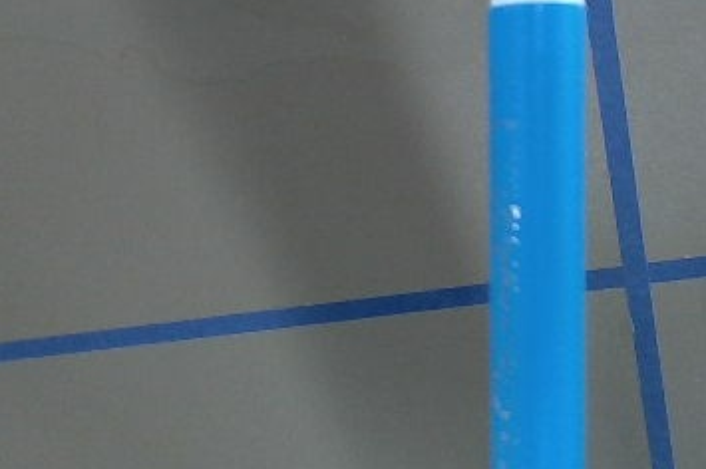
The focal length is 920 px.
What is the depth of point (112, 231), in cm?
39.8
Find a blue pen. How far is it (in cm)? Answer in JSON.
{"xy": [539, 8], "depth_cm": 11.9}
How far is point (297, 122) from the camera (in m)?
0.372
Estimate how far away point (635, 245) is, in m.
0.380
